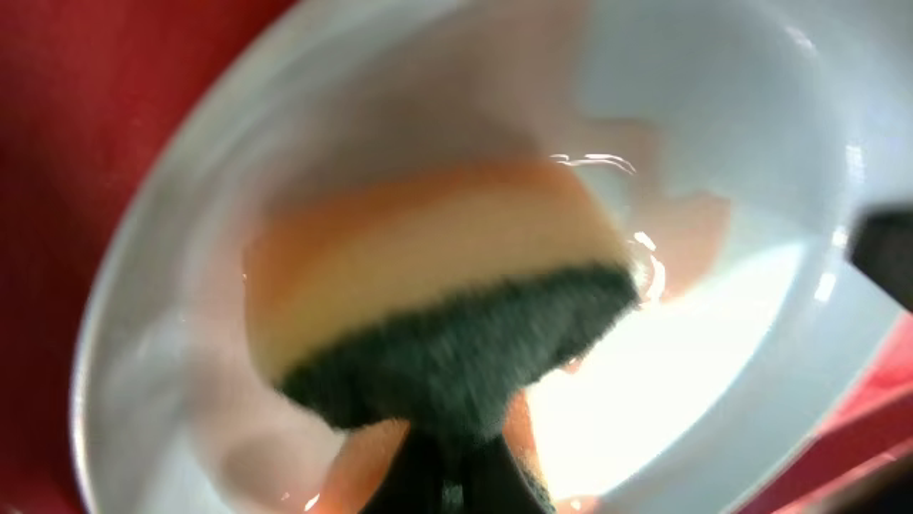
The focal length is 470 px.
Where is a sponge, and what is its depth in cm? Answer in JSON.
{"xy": [435, 284], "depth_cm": 7.8}
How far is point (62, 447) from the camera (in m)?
0.082
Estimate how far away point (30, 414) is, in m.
0.077
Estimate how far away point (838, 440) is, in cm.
20.1
